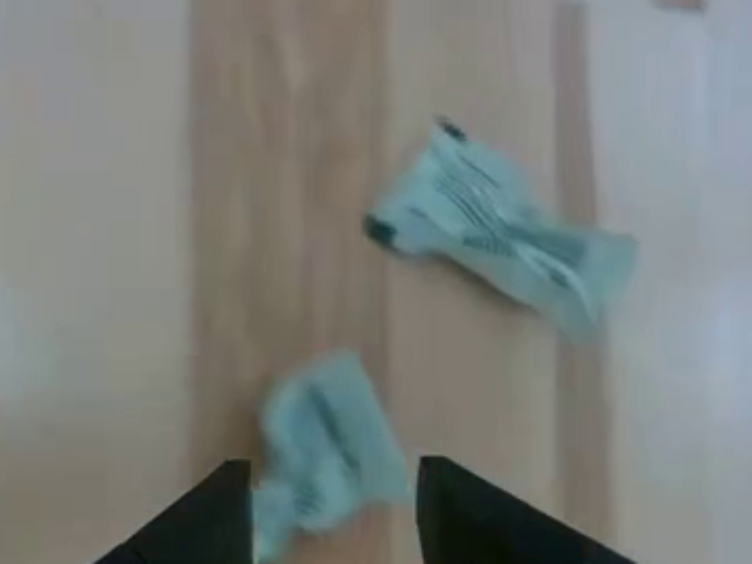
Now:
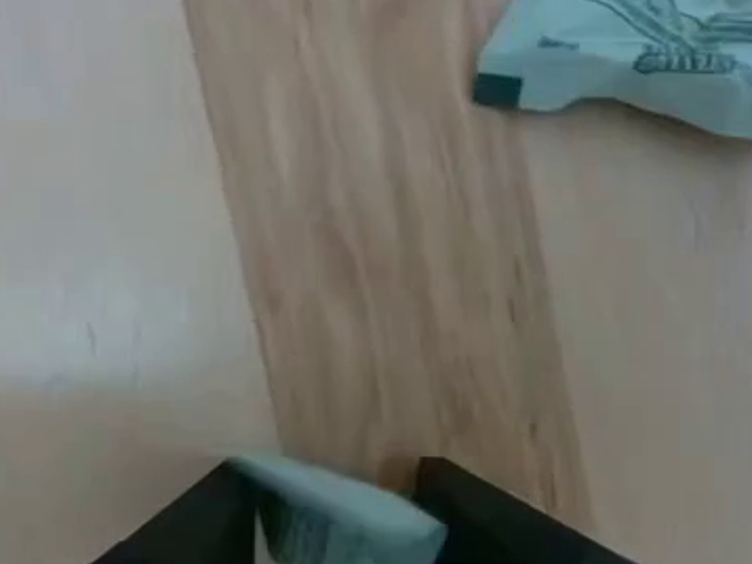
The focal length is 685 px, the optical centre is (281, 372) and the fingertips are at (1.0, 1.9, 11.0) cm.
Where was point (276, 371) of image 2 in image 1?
[200, 379]
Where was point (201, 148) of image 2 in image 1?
[183, 218]
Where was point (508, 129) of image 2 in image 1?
[383, 257]
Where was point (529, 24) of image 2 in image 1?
[406, 197]
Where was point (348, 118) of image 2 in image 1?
[284, 224]
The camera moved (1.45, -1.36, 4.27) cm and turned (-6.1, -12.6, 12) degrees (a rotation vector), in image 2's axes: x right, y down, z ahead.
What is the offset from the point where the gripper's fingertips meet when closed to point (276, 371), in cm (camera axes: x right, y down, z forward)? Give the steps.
Same point in image 1: (200, 379)
Lens distortion: small
Without the rotation = (200, 379) rotated by (6.1, 12.6, -12) degrees = (346, 307)
Shift in x = 346 - 276 = 70 px
Pixels from centre = 346 - 281 = 65 px
Depth = (focal length * move right - pixels from centre * move ahead) / shift = (685 * 1.45 - 65 * 4.27) / 70 = (993.25 - 277.55) / 70 = 715.7 / 70 = 10.2 cm
Right of the camera = (x - centre x) * depth / focal length = (276 - 281) * 10.2 / 685 = -0.1 cm
Down from the camera = (y - centre y) * depth / focal length = (371 - 372) * 10.2 / 685 = 0.0 cm
From the fingertips = (right, down, depth) - fingertips = (-0.1, 0.0, 10.2) - (1.0, 1.9, 11.0) = (-1.1, -1.9, -0.8) cm
Between the fingers? no
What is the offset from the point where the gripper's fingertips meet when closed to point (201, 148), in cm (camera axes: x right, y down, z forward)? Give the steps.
Same point in image 1: (183, 218)
Lens distortion: small
Without the rotation = (183, 218) rotated by (6.1, 12.6, -12) degrees = (295, 151)
Shift in x = 295 - 201 = 94 px
Pixels from centre = 295 - 281 = 14 px
Depth = (focal length * move right - pixels from centre * move ahead) / shift = (685 * 1.45 - 14 * 4.27) / 94 = (993.25 - 59.78) / 94 = 933.47 / 94 = 9.9 cm
Right of the camera = (x - centre x) * depth / focal length = (201 - 281) * 9.9 / 685 = -1.2 cm
Down from the camera = (y - centre y) * depth / focal length = (148 - 372) * 9.9 / 685 = -3.2 cm
From the fingertips = (right, down, depth) - fingertips = (-1.2, -3.2, 9.9) - (1.0, 1.9, 11.0) = (-2.2, -5.1, -1.1) cm
Between the fingers? no
